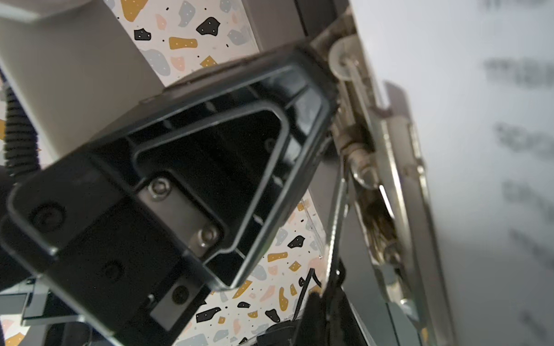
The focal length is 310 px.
Find the depth of the spot at pixel 288,143. Report lengths in inches. Approximately 3.1 inches
Need to know if the spot at pixel 210,110 is further from the camera than the spot at pixel 400,47. Reply YES or NO. YES
Okay, the spot at pixel 104,148 versus the spot at pixel 324,69: which one's closer to the camera? The spot at pixel 324,69
Not the pixel distance, the real one: how far is the spot at pixel 210,110 from the spot at pixel 264,301, in inches? Approximately 32.2 inches
Is it the case that the spot at pixel 191,257 lies farther from the camera than the spot at pixel 264,301? Reply YES or NO. NO
Let me check the distance from the spot at pixel 400,47 to the spot at pixel 191,257. Report lengths in inches. Approximately 3.7 inches
